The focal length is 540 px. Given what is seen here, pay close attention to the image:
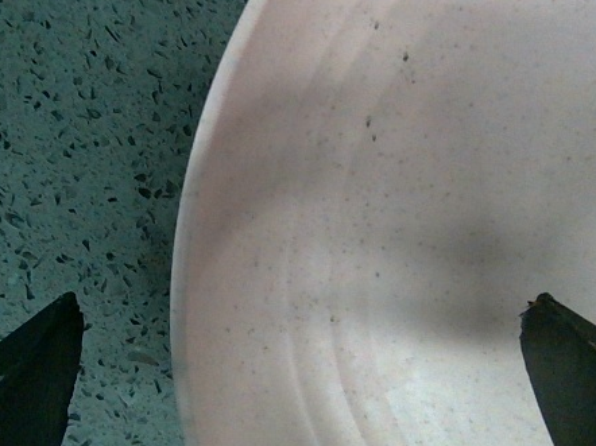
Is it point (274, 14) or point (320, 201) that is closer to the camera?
point (274, 14)

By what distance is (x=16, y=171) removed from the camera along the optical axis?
10.8cm

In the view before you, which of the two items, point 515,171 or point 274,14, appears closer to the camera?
point 274,14

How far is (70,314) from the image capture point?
0.090 meters

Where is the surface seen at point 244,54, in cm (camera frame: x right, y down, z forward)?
(-0.8, -2.6, 8.1)

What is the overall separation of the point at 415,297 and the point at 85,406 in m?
0.077

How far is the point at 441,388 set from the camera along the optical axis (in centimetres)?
12.3

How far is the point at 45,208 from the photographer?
0.110m

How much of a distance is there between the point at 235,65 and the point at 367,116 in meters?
0.041

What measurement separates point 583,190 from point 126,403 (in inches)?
4.35

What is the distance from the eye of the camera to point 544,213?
12.1cm

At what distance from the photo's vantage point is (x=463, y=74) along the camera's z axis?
11.5 centimetres

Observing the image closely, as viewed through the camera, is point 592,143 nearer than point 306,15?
No

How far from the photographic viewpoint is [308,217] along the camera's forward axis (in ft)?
0.379

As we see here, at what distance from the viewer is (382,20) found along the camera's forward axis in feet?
0.365

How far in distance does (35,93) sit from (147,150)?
2.6 cm

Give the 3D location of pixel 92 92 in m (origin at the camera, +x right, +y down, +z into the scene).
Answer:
(-0.043, -0.027, 0.108)

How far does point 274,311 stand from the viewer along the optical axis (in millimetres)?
113

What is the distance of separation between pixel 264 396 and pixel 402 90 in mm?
69

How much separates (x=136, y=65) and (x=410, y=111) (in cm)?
5.8

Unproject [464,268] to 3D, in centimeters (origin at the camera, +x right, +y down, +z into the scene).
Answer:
(3.6, 1.0, 12.1)
